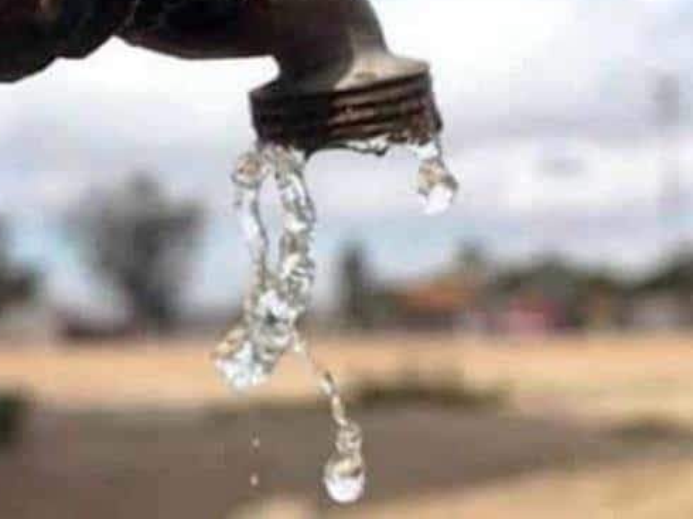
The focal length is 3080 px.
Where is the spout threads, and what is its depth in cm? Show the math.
Location: (348, 115)
Edge pixels: (253, 119), (437, 109)
Size in the image = √((437 - 253)² + (119 - 109)²) = 184 px
Actual size ≈ 2.7 cm
Depth = focal length · actual size / size in the image = 3080 · 2.7 / 184 = 45.2 cm
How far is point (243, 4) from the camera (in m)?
0.443
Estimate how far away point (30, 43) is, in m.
0.412
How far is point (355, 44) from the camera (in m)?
0.451
